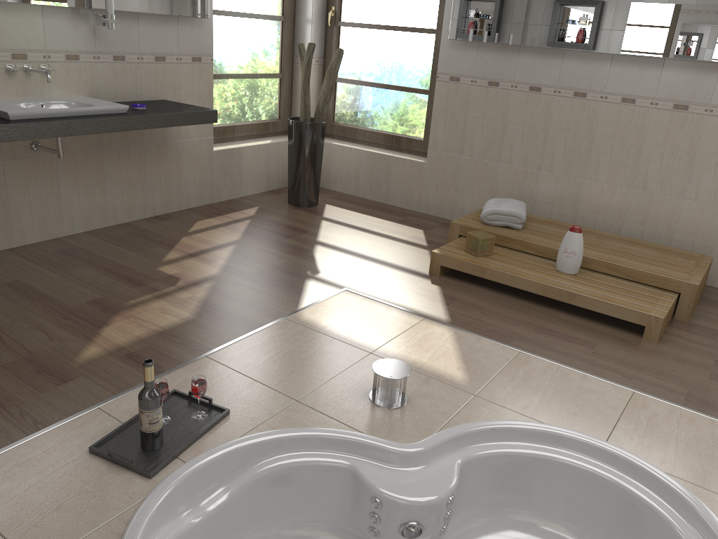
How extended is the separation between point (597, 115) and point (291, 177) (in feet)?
7.25

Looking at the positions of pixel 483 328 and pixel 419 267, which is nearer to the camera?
pixel 483 328

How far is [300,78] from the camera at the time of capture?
530cm

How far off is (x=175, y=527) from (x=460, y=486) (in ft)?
3.20

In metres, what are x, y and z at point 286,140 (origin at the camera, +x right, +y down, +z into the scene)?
(-0.61, -1.08, 5.22)

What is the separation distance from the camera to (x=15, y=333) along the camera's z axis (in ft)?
8.63

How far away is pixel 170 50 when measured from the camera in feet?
13.3

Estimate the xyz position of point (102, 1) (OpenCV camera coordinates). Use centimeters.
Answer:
(-144, -151, 350)

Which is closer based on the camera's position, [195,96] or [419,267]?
[419,267]

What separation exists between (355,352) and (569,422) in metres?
0.91

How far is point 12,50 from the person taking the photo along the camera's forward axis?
325 centimetres

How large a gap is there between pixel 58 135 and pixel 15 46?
63cm

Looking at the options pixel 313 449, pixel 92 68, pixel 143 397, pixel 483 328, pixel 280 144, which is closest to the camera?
pixel 143 397

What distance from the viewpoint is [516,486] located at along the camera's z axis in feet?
7.50

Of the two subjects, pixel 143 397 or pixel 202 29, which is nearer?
pixel 143 397

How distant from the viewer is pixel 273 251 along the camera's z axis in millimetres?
3829

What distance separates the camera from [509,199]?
13.9 ft

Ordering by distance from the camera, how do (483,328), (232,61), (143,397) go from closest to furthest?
(143,397)
(483,328)
(232,61)

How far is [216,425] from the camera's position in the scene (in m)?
2.15

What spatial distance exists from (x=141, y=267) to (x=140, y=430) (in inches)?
63.8

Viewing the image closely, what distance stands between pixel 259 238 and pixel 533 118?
79.9 inches

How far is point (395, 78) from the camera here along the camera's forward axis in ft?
16.4

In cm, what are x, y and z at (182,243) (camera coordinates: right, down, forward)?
(-109, -16, 384)
